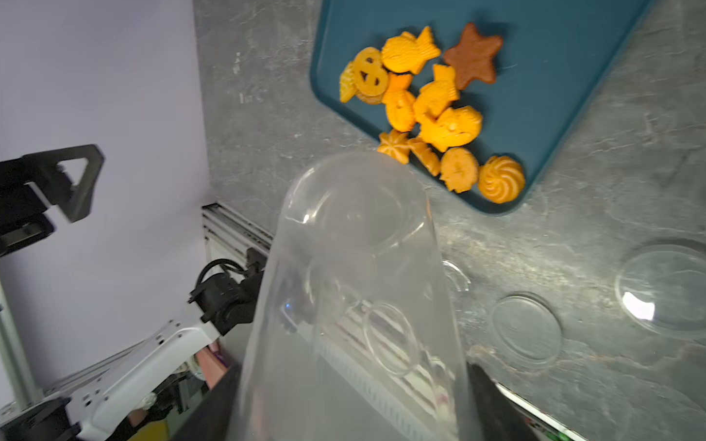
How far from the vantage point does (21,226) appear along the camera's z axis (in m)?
0.27

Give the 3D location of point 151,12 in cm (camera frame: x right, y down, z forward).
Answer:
(-37.7, -36.4, 58.7)

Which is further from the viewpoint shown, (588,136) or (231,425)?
(588,136)

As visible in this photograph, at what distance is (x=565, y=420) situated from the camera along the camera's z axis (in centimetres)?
33.9

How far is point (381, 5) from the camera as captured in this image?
0.35m

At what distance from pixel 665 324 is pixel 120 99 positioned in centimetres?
81.3

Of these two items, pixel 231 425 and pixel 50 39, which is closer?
pixel 231 425

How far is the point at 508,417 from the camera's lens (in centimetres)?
7.9

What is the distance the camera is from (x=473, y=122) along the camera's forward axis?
29.8 centimetres

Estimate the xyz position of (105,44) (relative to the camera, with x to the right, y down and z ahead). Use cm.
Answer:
(-43.7, -29.1, 55.6)

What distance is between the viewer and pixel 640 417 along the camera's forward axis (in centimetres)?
29.3

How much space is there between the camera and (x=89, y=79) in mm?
556

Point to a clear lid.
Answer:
(675, 291)

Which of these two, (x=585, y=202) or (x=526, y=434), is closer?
(x=526, y=434)

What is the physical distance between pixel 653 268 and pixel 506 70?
188mm

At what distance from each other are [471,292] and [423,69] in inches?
9.16

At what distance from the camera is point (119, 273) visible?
0.72m

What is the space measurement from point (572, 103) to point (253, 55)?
0.46 m
